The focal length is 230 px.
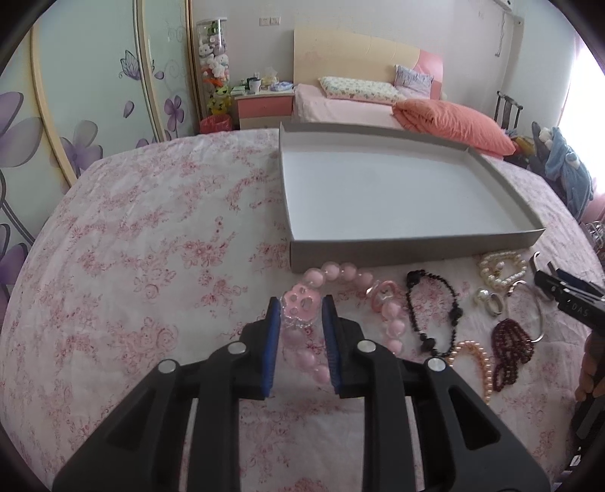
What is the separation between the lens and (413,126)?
1111 millimetres

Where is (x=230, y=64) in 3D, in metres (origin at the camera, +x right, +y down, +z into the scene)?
(-0.618, -1.583, 1.491)

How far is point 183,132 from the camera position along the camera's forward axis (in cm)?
148.3

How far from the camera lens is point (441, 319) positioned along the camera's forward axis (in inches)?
5.69

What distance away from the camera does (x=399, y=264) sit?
0.173 m

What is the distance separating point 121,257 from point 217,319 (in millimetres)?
121

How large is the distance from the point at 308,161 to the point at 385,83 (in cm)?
209.2

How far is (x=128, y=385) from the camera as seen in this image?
0.101m

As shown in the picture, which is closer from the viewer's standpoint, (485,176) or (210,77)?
(485,176)

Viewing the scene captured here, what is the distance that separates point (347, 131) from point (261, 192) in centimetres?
15.8

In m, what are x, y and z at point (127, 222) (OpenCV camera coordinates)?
(-0.187, -0.026, 0.198)

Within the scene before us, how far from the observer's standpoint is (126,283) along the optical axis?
0.500ft

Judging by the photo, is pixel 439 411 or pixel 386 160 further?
pixel 386 160

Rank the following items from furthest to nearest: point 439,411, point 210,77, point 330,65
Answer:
point 330,65
point 210,77
point 439,411

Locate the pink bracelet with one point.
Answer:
(303, 310)

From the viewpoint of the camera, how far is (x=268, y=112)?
1.618 metres

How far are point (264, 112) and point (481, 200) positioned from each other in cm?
178.2

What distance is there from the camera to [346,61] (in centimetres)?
151.7
